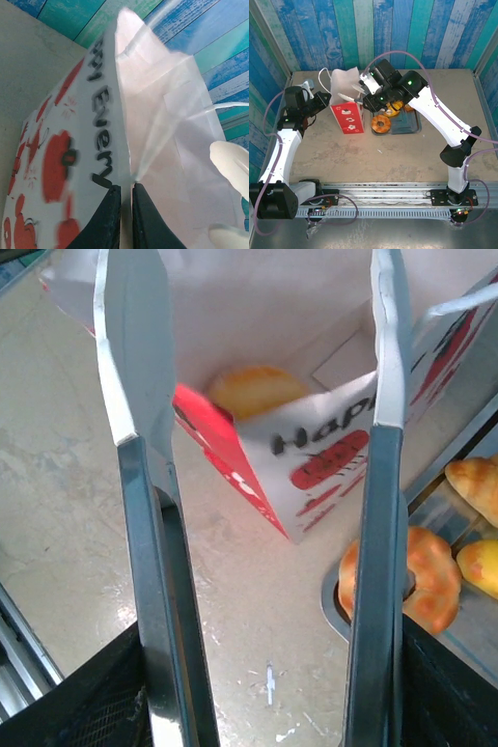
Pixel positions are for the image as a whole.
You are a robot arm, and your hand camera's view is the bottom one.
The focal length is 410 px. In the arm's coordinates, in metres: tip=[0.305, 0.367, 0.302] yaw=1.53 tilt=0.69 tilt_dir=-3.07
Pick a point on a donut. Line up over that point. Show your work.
Donut: pixel (436, 572)
Spot straight below the gripper: (304, 593)
Offset right in the picture ≈ 0.112 m
Offset up in the picture ≈ 0.017 m
Picture right, in the arm's axes = (cos(yaw), sin(yaw)) = (cos(1.53), sin(1.53)) = (0.041, 0.999)
Picture up, in the arm's axes = (-sin(yaw), cos(yaw)) = (-0.999, 0.041)
Move = offset right × picture right + offset up × picture up = 0.112 × (0.041, 0.999) + 0.017 × (-0.999, 0.041) = (-0.012, 0.113) m
New position = tip + move = (0.305, 0.367) + (-0.012, 0.113) = (0.293, 0.480) m
Distance to move = √((-0.012)² + 0.113²) = 0.114 m
Already lined up (within 0.02 m)? 0.114 ≥ 0.02, so no
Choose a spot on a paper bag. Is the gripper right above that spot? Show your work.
Paper bag: pixel (319, 447)
Spot straight below the gripper: (304, 593)
Offset right in the picture ≈ 0.013 m
Offset up in the picture ≈ 0.068 m
Picture right, in the arm's axes = (cos(yaw), sin(yaw)) = (cos(1.53), sin(1.53)) = (0.041, 0.999)
Picture up, in the arm's axes = (-sin(yaw), cos(yaw)) = (-0.999, 0.041)
Move = offset right × picture right + offset up × picture up = 0.013 × (0.041, 0.999) + 0.068 × (-0.999, 0.041) = (-0.067, 0.016) m
New position = tip + move = (0.305, 0.367) + (-0.067, 0.016) = (0.238, 0.383) m
Distance to move = √((-0.067)² + 0.016²) = 0.069 m
Lined up (within 0.02 m)? 0.069 ≥ 0.02, so no
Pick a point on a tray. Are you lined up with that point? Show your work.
Tray: pixel (479, 429)
Spot straight below the gripper: (304, 593)
Offset right in the picture ≈ 0.171 m
Offset up in the picture ≈ 0.152 m
Picture right, in the arm's axes = (cos(yaw), sin(yaw)) = (cos(1.53), sin(1.53)) = (0.041, 0.999)
Picture up, in the arm's axes = (-sin(yaw), cos(yaw)) = (-0.999, 0.041)
Move = offset right × picture right + offset up × picture up = 0.171 × (0.041, 0.999) + 0.152 × (-0.999, 0.041) = (-0.145, 0.177) m
New position = tip + move = (0.305, 0.367) + (-0.145, 0.177) = (0.160, 0.544) m
Distance to move = √((-0.145)² + 0.177²) = 0.229 m
Lined up (within 0.02 m)? 0.229 ≥ 0.02, so no
